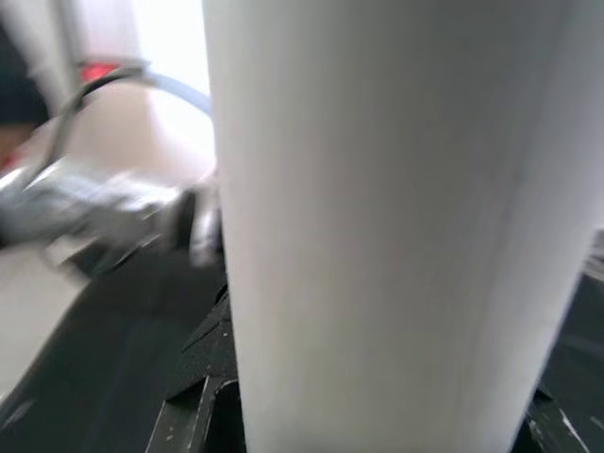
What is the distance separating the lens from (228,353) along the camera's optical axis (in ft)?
0.220

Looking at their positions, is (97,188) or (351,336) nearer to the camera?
(351,336)

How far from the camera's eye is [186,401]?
61 mm

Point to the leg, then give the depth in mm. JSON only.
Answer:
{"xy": [395, 217], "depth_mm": 45}

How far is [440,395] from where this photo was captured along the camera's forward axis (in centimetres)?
5.5

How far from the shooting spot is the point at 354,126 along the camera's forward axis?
4.3 cm

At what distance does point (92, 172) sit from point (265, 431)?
11.19 inches

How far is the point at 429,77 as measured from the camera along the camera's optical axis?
40mm

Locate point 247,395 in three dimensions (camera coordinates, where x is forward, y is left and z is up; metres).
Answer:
(0.060, 0.008, -0.028)

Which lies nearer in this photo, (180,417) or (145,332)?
(180,417)

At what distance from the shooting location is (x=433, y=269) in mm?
47

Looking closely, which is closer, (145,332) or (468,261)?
(468,261)

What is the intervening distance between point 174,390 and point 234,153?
4.1cm

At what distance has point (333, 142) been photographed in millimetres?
44

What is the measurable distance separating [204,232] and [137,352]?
150mm

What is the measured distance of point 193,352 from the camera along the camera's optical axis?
0.069 m

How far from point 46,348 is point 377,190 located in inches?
15.84

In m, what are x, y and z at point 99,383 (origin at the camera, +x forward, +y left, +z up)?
(0.324, 0.170, -0.139)
